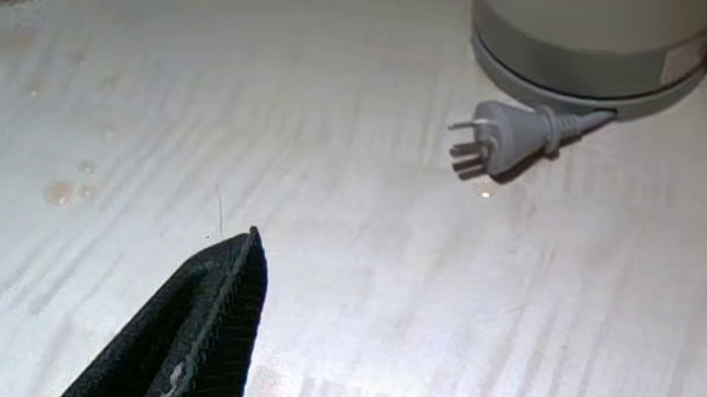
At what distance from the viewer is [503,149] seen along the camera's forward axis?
0.39 m

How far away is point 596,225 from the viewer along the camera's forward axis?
38.1 centimetres

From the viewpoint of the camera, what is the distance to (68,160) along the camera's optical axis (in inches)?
17.56

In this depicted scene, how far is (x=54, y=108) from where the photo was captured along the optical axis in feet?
1.54

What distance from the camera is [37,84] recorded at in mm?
483

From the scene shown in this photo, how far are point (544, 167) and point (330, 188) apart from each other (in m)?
0.11

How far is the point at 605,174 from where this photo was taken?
0.40 metres

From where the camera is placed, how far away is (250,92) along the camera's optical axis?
0.46 metres

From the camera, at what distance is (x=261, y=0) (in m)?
0.50

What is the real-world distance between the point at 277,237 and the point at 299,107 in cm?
7.9

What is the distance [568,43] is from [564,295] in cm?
12.1

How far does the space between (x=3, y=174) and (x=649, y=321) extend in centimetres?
31.7

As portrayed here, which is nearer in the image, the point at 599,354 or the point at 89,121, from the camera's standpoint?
the point at 599,354

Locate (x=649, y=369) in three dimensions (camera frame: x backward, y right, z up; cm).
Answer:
(-33.4, 12.6, -7.3)

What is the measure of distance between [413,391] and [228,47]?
22.7cm

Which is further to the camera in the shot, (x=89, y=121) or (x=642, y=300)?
(x=89, y=121)

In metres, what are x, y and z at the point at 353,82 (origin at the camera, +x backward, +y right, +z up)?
(-0.453, 0.002, 0.060)

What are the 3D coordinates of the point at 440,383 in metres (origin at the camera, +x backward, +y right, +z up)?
(-0.345, 0.036, -0.078)

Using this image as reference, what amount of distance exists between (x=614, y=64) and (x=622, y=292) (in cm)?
11.4

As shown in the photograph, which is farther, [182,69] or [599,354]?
[182,69]

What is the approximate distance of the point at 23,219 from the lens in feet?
1.41
